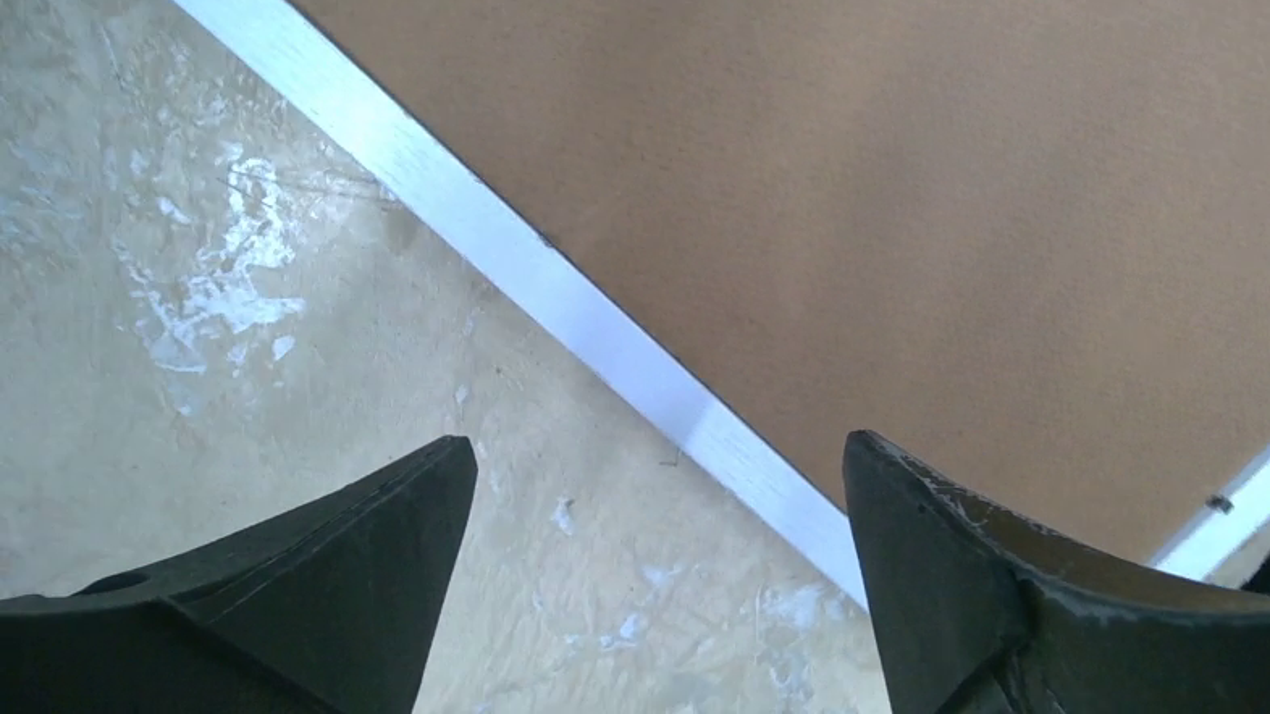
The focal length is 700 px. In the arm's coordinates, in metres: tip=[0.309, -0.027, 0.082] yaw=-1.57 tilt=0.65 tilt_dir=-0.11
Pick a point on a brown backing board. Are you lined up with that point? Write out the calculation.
Brown backing board: at (954, 176)
Where the gripper would land if lowered vertically: (650, 381)
Offset right in the picture ≈ 0.091 m
Offset up in the picture ≈ 0.060 m
Picture right, in the arm's axes = (cos(yaw), sin(yaw)) = (cos(-1.57), sin(-1.57)) = (0.001, -1.000)
Picture up, in the arm's axes = (-sin(yaw), cos(yaw)) = (1.000, 0.001)
Move = offset right × picture right + offset up × picture up = 0.091 × (0.001, -1.000) + 0.060 × (1.000, 0.001) = (0.060, -0.091) m
Target = tip + move = (0.309, -0.027) + (0.060, -0.091) = (0.369, -0.118) m
Length of the move = √(0.060² + (-0.091)²) = 0.109 m
Lined up (within 0.02 m)? 0.109 ≥ 0.02, so no
